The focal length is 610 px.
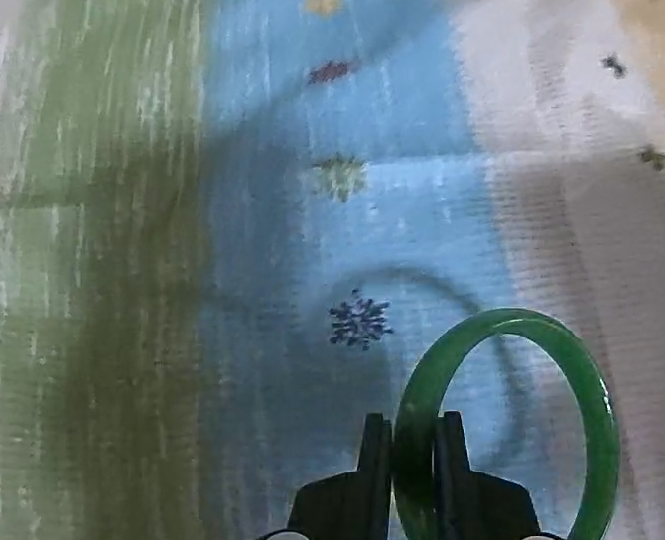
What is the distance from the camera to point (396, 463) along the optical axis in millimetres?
120

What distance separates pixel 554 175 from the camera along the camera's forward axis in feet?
0.80

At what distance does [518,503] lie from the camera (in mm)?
93

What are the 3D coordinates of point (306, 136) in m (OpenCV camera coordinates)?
(-0.011, -0.055, 0.248)

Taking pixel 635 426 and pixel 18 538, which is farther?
pixel 635 426

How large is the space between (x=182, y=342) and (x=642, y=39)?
27.6 cm

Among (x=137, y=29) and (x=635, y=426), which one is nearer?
(x=635, y=426)

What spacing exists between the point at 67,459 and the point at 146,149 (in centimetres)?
12.9

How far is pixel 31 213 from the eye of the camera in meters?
0.23

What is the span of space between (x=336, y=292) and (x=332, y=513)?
5.22 inches

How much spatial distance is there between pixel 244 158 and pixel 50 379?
0.12m

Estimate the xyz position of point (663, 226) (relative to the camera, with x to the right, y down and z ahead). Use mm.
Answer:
(141, -19, 233)

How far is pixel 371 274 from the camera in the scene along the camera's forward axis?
0.23 m

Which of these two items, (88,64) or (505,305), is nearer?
(505,305)

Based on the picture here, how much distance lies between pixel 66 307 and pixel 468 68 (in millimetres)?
200

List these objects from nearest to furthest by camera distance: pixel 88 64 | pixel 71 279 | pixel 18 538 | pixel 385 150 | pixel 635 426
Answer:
1. pixel 18 538
2. pixel 635 426
3. pixel 71 279
4. pixel 385 150
5. pixel 88 64

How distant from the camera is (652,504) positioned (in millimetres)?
186

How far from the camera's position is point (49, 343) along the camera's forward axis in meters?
0.21

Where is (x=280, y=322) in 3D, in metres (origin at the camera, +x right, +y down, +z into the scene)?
(-0.019, 0.019, 0.218)

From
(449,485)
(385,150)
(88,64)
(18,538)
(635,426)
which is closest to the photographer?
(449,485)

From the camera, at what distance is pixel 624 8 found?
29.4 cm

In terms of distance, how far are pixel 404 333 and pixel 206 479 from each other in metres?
0.09

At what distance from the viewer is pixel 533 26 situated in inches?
10.91
